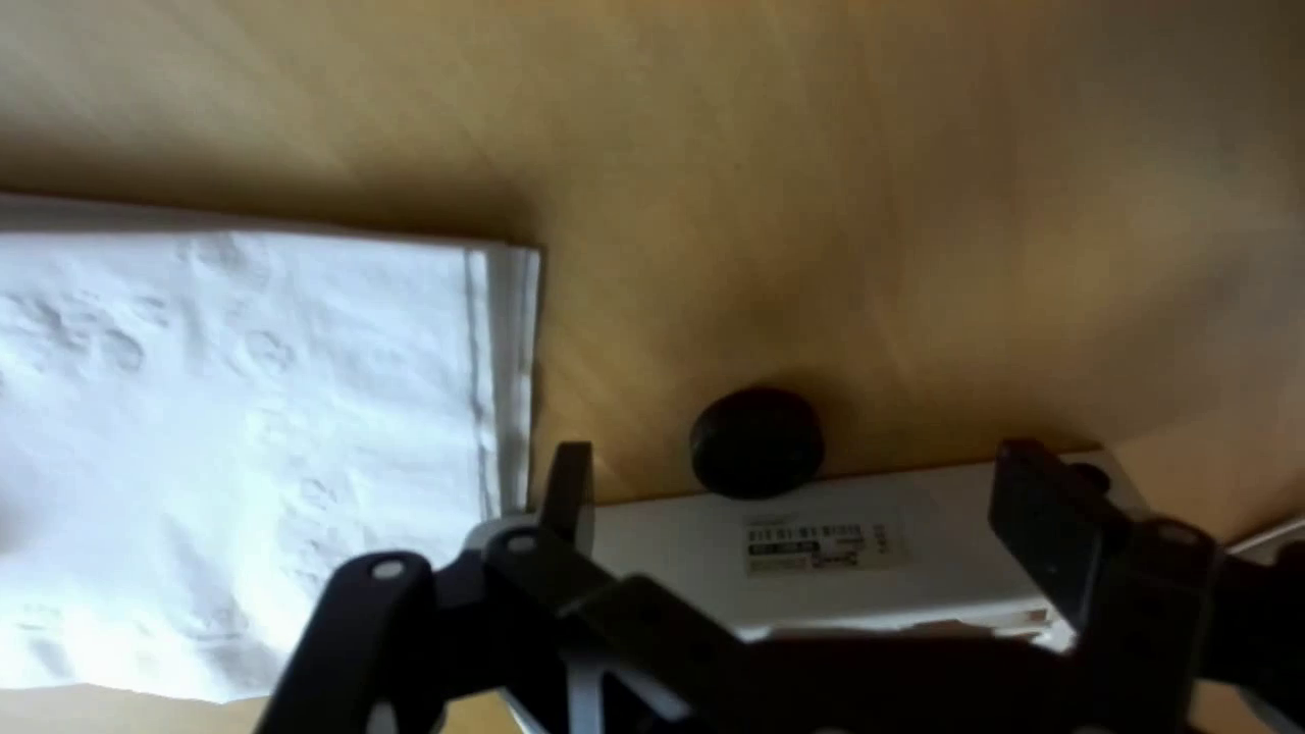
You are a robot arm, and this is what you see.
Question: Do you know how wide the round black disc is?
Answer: 1.2 inches

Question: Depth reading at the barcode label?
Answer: 6.9 inches

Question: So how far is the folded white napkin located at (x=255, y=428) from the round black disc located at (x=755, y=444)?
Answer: 4.3 inches

